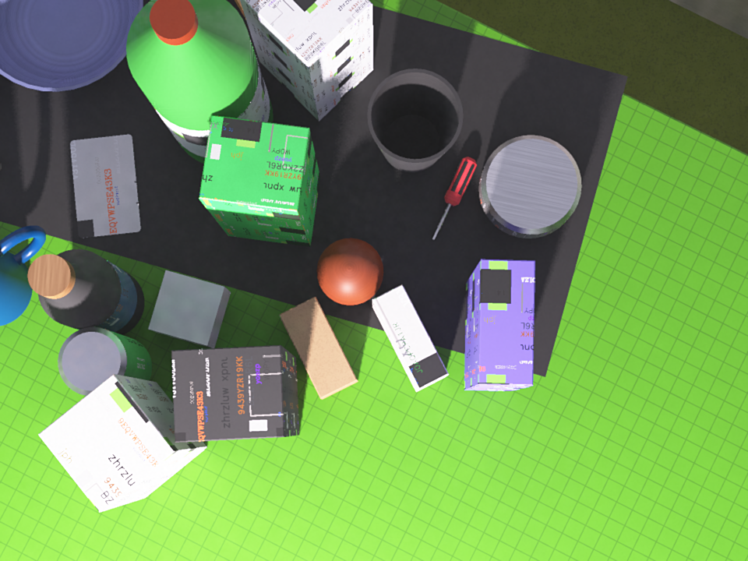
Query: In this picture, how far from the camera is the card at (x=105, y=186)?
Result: Roughly 124.7 cm.
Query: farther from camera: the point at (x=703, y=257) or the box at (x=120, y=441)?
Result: The point at (x=703, y=257) lies farther out.
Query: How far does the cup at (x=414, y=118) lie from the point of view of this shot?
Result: It's 124.9 cm away.
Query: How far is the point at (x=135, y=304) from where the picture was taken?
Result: Close to 119.2 cm.
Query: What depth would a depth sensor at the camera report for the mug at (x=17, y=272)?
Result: The depth is 119.2 cm.
